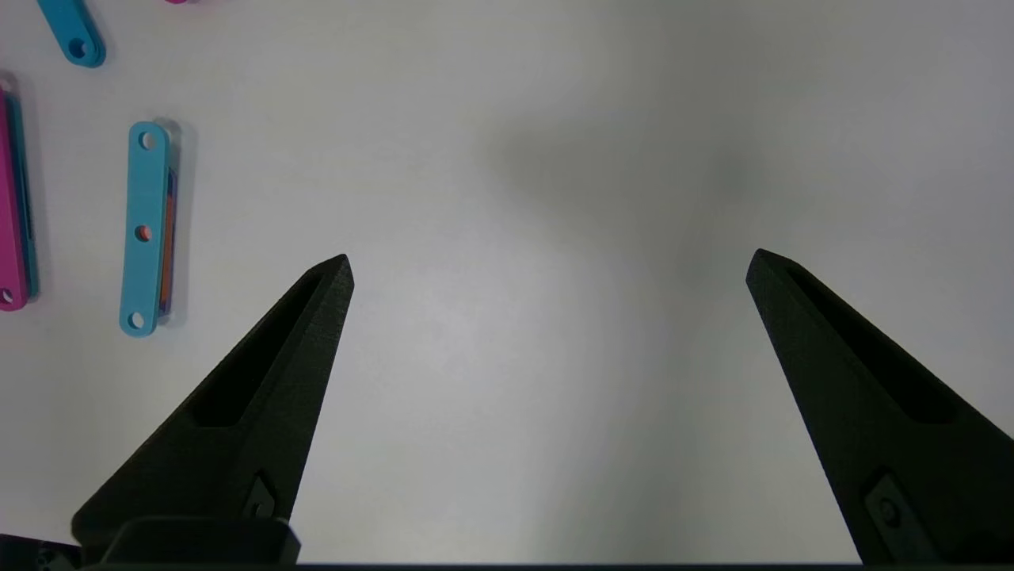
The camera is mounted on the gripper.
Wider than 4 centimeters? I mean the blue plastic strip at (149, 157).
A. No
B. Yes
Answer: A. No
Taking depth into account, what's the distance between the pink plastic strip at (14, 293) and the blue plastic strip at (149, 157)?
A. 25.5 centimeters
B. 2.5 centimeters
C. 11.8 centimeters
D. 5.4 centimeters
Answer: C. 11.8 centimeters
